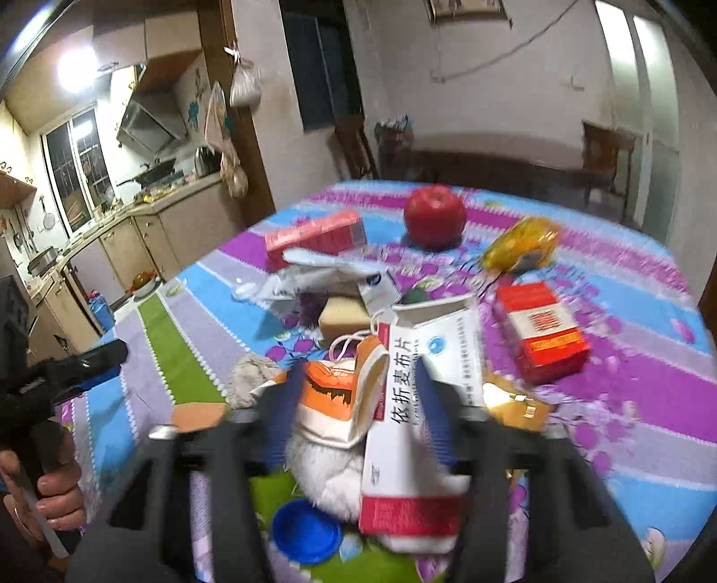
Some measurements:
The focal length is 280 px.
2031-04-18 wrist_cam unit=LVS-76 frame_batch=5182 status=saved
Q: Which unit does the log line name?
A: The log line names unit LVS-76.
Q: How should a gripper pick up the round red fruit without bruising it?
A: Grip gently around its sides.
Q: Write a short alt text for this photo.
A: A gripper's dark fingers reach over a colourful striped tablecloth scattered with boxes, wrappers and other small items.
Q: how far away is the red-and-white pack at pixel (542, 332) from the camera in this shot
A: 189 millimeters
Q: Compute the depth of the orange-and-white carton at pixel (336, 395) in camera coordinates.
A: 149 millimeters
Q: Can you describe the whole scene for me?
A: This is a home interior with a cluttered table in front, covered by a cloth with blue, purple, green and pale stripes. Various packages and small objects are spread over it, and a hand holding a black device shows at the left edge. Behind it are a kitchen counter with a window on the left and wooden chairs by a plain wall.
